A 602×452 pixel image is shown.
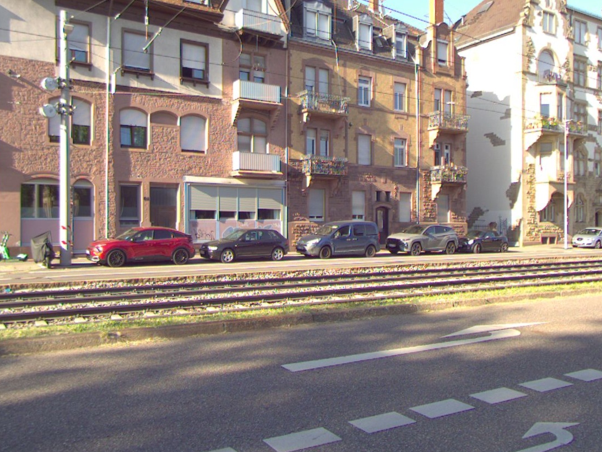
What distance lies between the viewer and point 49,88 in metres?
23.6

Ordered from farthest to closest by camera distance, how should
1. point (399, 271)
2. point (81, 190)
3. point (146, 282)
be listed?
point (81, 190)
point (399, 271)
point (146, 282)

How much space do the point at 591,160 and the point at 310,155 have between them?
100 ft

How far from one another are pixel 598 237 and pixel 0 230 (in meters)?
38.2

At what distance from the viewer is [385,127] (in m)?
34.6

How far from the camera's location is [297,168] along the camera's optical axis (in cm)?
3063

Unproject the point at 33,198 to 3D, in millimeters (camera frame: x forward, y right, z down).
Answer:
(28460, -14402, -1433)

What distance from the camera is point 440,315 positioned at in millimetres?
8254

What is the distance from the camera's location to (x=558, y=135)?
1678 inches

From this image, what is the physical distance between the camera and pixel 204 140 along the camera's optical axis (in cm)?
2780

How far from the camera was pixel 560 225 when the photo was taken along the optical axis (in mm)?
44508

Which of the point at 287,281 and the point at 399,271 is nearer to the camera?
the point at 287,281

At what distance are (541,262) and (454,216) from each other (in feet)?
58.3

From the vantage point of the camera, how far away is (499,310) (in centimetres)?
892

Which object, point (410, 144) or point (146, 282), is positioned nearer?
point (146, 282)

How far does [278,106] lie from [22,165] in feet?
44.7

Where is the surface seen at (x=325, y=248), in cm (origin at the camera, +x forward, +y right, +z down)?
(2619, 115, 105)

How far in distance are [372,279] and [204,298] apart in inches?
202

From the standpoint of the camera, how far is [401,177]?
116 feet

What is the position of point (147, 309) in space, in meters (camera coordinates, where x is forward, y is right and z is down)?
(10.09, -2.89, 1.50)

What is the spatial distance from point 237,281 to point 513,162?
3414 centimetres

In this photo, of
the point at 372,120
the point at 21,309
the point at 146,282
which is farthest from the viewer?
the point at 372,120
